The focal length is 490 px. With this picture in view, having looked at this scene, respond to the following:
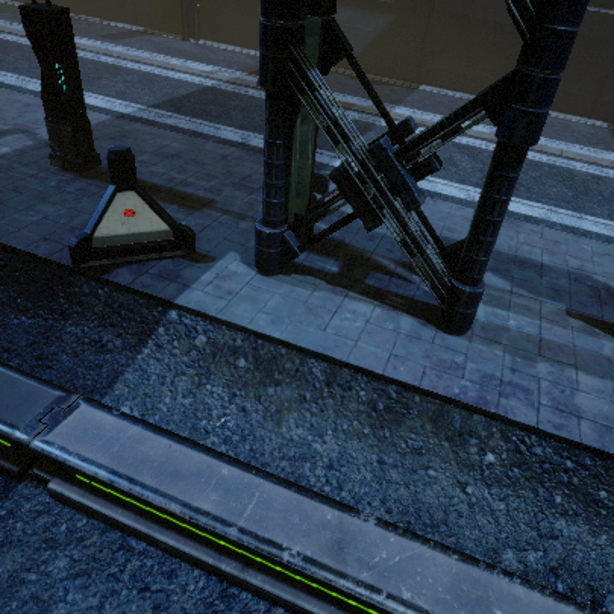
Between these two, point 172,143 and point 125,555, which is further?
point 172,143

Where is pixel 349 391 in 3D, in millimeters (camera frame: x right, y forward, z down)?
(496, 5460, 940)

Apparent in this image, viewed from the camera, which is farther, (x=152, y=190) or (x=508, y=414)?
(x=152, y=190)

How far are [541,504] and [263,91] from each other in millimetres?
12997

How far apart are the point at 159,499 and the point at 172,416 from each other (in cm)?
148

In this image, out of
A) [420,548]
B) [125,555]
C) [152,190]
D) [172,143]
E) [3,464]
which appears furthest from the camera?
[172,143]

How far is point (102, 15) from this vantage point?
813 inches

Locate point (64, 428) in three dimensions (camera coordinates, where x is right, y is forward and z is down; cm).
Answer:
(-233, 492, 116)

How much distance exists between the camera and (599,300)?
6.79 metres

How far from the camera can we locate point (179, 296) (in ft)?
20.0

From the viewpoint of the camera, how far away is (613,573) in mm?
4576

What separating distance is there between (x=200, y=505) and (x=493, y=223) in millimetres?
3978

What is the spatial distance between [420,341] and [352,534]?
7.79ft

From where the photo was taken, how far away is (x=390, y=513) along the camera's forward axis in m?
5.04

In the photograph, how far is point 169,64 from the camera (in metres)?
15.4

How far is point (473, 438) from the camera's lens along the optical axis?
5.09m

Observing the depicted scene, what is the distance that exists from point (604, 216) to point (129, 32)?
60.2ft

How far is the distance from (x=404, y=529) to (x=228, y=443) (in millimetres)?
2182

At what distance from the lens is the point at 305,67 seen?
4928 millimetres

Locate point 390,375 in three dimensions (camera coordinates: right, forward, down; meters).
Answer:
(0.93, 5.29, 0.74)

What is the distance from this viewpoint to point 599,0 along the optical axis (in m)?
13.6

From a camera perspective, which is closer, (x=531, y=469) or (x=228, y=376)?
(x=531, y=469)

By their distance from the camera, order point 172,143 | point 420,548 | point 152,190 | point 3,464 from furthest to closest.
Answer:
1. point 172,143
2. point 152,190
3. point 3,464
4. point 420,548
